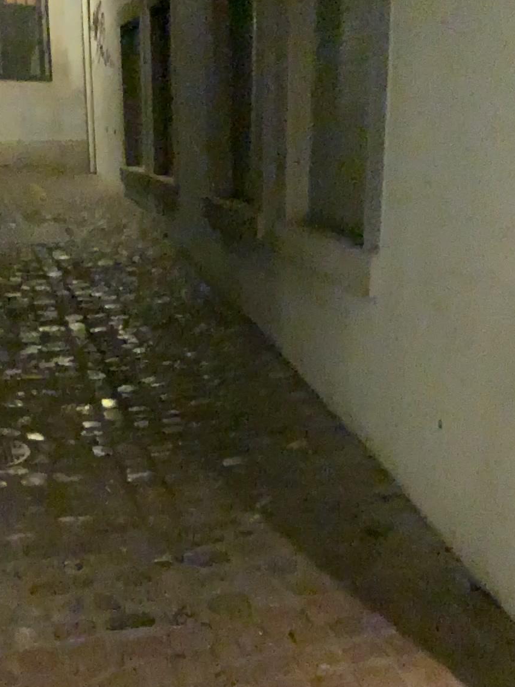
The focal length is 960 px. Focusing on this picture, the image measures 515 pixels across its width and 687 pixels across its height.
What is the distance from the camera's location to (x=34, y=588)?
2.34 metres

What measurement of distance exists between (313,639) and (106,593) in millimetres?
537

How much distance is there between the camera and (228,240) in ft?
16.2

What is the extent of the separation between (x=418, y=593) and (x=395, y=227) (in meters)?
1.09

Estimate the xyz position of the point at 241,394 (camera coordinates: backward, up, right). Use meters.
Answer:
(-3.72, -0.20, -0.06)

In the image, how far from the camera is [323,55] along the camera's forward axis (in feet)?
11.5

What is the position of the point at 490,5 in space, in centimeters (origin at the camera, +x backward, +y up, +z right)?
(-224, 75, 52)

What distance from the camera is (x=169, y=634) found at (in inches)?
86.7

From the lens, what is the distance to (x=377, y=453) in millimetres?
3110

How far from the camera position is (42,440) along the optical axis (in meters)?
3.25

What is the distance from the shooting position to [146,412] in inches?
139

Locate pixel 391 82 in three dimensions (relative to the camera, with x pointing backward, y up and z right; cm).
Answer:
(-286, 75, 38)

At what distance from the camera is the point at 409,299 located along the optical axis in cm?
280

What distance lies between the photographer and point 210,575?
8.06ft
